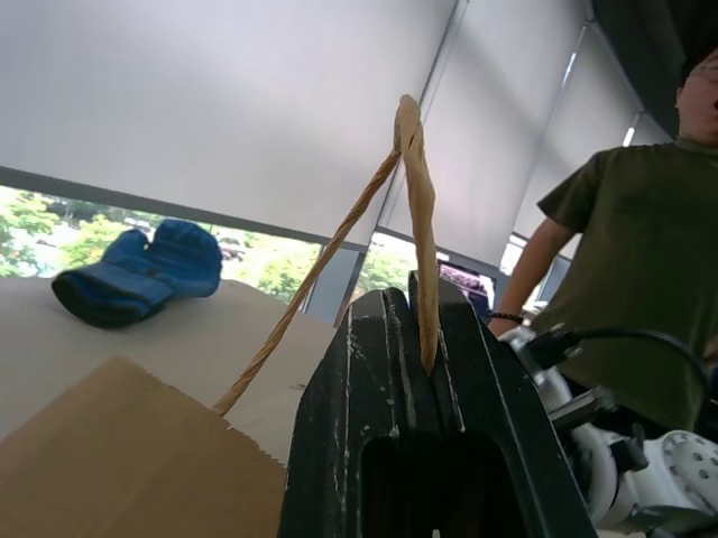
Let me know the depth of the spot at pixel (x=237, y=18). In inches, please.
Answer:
36.9
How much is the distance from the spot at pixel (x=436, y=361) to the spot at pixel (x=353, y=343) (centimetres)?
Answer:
1.3
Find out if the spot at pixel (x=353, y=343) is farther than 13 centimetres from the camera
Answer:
no
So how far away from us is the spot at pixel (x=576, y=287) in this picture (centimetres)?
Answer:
97.9
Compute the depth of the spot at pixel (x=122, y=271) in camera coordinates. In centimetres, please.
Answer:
57.6
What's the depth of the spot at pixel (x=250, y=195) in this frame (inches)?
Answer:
45.3
